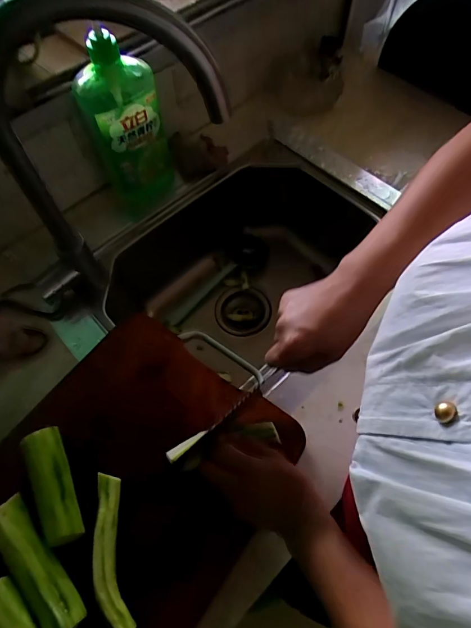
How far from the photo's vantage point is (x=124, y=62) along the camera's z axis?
505 millimetres

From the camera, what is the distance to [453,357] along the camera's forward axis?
20.4 centimetres

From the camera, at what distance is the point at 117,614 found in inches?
13.31

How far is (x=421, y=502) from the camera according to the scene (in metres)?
0.186

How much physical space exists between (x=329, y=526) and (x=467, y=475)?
204 millimetres

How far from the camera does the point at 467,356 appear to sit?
0.199 metres

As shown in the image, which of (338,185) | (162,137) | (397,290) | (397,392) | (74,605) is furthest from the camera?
(338,185)

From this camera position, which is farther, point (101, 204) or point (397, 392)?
point (101, 204)

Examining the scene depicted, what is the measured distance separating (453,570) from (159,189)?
0.607m

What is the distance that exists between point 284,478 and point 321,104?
649mm

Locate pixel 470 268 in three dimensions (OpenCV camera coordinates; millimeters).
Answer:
(135, -26, 214)

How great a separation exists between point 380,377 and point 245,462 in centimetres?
17.1

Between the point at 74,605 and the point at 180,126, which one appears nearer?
the point at 74,605

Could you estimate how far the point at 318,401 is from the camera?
0.468 m

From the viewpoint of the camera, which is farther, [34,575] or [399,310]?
[34,575]

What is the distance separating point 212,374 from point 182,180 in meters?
0.382

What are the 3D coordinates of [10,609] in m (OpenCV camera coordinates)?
(-0.197, 0.259, 0.328)

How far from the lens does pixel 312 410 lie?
464 mm

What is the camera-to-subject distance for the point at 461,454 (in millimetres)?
185

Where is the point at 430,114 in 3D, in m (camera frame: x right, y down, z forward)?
(0.389, -0.398, 0.744)

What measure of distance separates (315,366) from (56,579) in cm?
30.9

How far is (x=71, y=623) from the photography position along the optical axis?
1.046ft

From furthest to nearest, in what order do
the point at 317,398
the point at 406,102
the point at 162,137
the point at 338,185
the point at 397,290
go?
the point at 406,102, the point at 338,185, the point at 162,137, the point at 317,398, the point at 397,290
